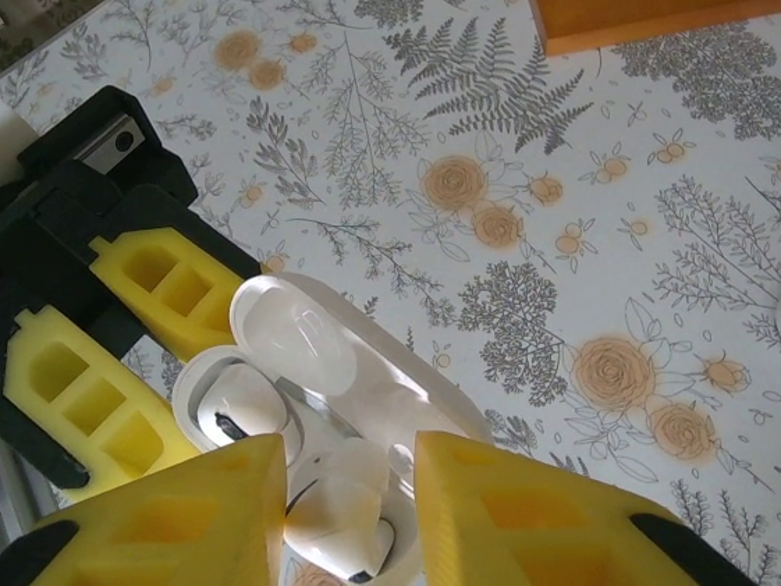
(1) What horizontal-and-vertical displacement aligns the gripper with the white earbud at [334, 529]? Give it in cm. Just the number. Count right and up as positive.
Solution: [-0.3, -1.0]
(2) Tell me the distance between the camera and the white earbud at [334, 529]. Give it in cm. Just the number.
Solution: 9.2
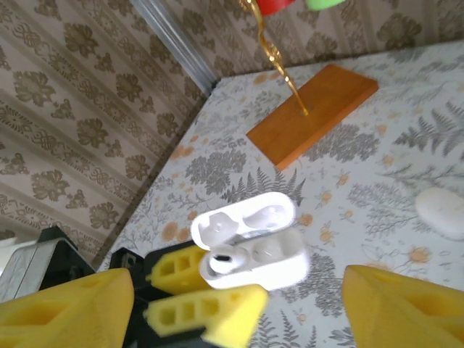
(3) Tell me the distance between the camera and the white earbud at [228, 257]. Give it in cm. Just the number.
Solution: 14.8
